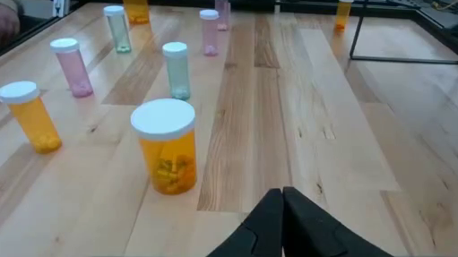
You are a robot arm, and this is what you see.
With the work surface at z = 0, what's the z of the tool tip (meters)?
I'd estimate 0.10 meters.
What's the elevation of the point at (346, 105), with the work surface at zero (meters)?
It's 0.00 meters up.
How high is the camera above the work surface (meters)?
The camera is at 0.19 meters.
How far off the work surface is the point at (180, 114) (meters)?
It's 0.07 meters up.
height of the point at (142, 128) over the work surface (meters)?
It's 0.07 meters up.
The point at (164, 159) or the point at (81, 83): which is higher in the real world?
It's the point at (164, 159).
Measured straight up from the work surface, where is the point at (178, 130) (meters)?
Its height is 0.07 meters.
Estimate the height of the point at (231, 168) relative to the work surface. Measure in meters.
Its height is 0.00 meters.
